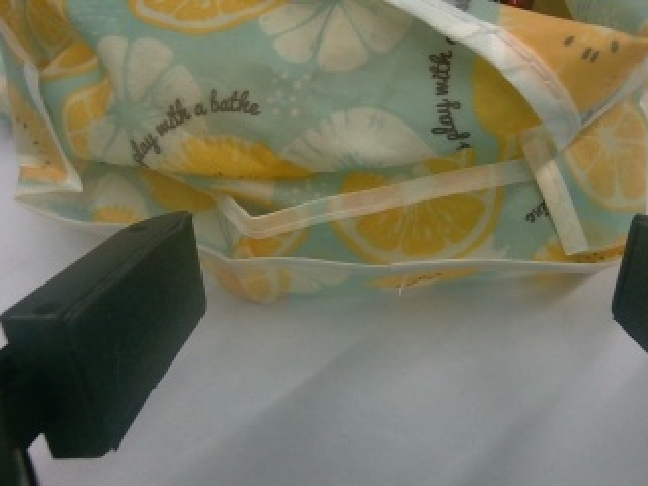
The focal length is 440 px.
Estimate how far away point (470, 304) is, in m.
0.130
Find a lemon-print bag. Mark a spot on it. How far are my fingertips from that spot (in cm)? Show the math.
Where the fingertips would meet: pixel (418, 250), depth ≈ 11.2 cm
Lemon-print bag: pixel (391, 142), depth ≈ 10.9 cm
Forward = object depth - fingertip depth = 10.9 - 11.2 = -0.3 cm
Right of the fingertips ≈ -0.7 cm
Down from the fingertips ≈ -2.7 cm
Distance = √(forward² + right² + down²) = √((-0.3)² + (-0.7)² + (-2.7)²) = 2.8 cm
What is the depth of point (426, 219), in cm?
13.3
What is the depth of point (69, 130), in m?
0.127
